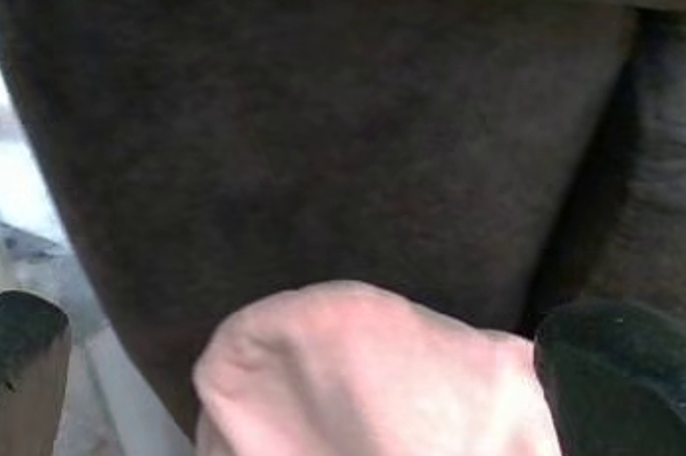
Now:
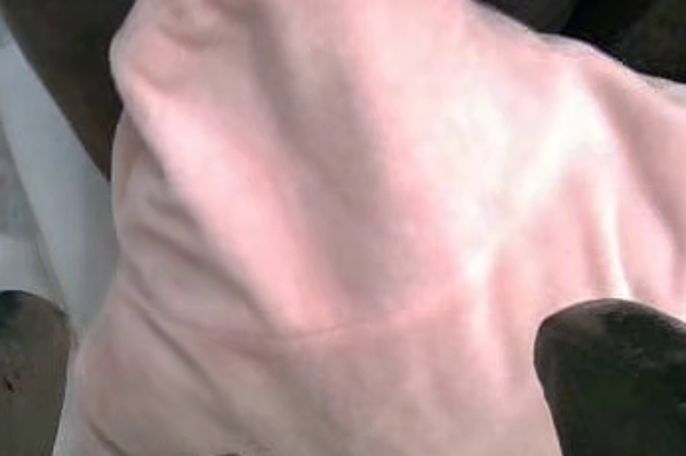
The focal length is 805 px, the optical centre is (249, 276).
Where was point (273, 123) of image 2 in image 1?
[304, 418]
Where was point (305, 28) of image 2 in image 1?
[318, 357]
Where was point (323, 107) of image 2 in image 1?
[335, 406]
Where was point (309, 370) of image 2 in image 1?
out of view
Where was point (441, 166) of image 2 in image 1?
[419, 440]
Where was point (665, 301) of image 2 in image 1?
out of view
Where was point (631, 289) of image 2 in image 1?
out of view
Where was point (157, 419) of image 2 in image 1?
out of view
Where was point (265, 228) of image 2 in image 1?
out of view
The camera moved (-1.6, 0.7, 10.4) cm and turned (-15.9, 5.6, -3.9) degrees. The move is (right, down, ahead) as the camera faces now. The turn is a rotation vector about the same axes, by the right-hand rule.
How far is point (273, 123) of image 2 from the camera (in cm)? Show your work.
Match in image 1: (304, 418)
Lens distortion: small
Without the rotation = (304, 418) rotated by (15.9, -5.6, 3.9) degrees = (223, 194)
Disparity in y = 194 - 123 = 71 px
Pixels from centre = 194 - 276 = -82 px
Depth = (focal length × move down - pixels from centre × move ahead) / disparity = (805 × 0.7 - (-82) × 10.4) / 71 = (563.5 - (-852.8)) / 71 = 1416.3 / 71 = 19.9 cm
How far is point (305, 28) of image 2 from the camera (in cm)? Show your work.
Match in image 1: (318, 357)
Lens distortion: small
Without the rotation = (318, 357) rotated by (15.9, -5.6, 3.9) degrees = (241, 134)
Disparity in y = 134 - 28 = 106 px
Pixels from centre = 134 - 276 = -142 px
Depth = (focal length × move down - pixels from centre × move ahead) / disparity = (805 × 0.7 - (-142) × 10.4) / 106 = (563.5 - (-1476.8)) / 106 = 2040.3 / 106 = 19.2 cm
